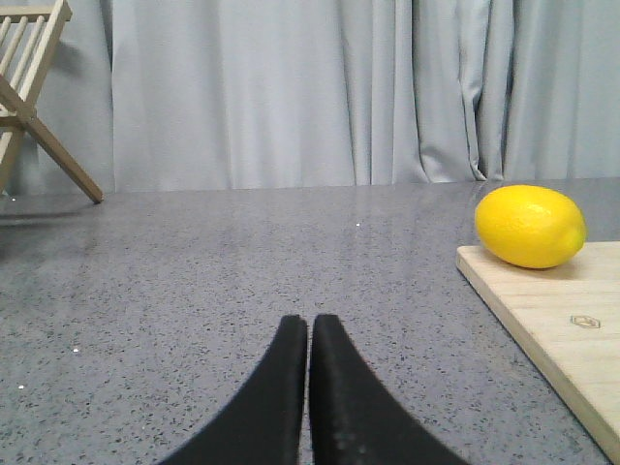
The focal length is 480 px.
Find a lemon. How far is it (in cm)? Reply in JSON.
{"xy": [530, 226], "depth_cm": 35.4}
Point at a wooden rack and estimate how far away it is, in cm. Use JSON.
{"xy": [34, 92], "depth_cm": 54.1}
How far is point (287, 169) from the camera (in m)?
0.752
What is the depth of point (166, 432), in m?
0.248
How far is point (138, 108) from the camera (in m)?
0.708
